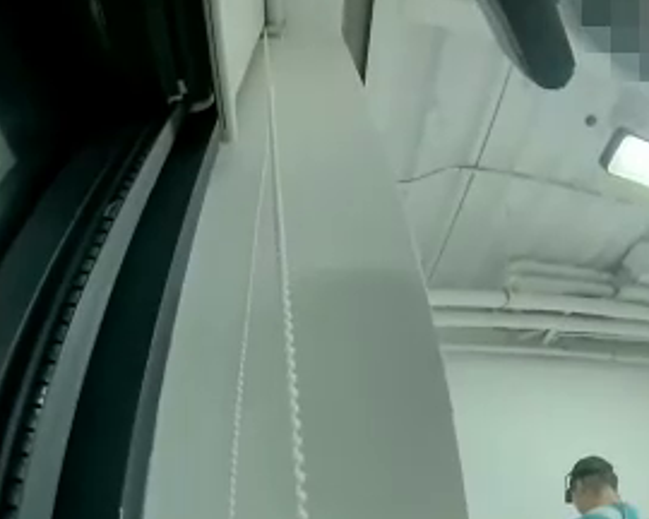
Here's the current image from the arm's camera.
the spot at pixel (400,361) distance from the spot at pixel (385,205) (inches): 8.2
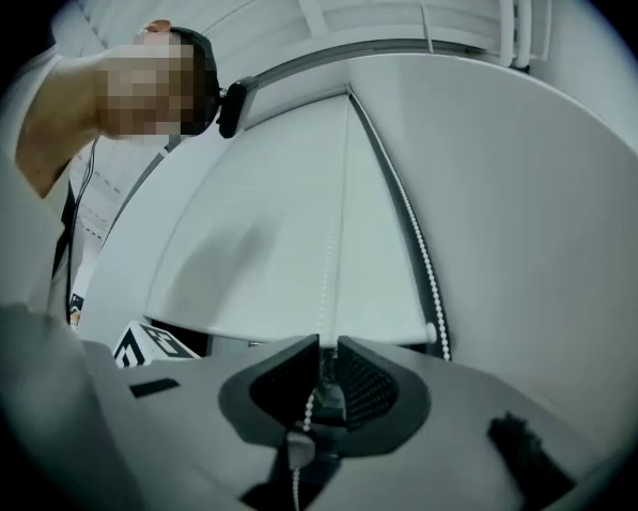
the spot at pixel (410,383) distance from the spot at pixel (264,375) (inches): 2.2
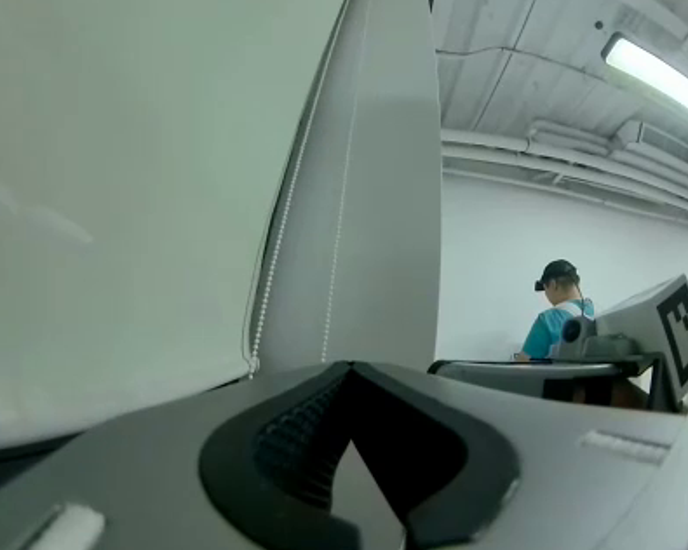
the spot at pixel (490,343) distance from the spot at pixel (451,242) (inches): 33.1
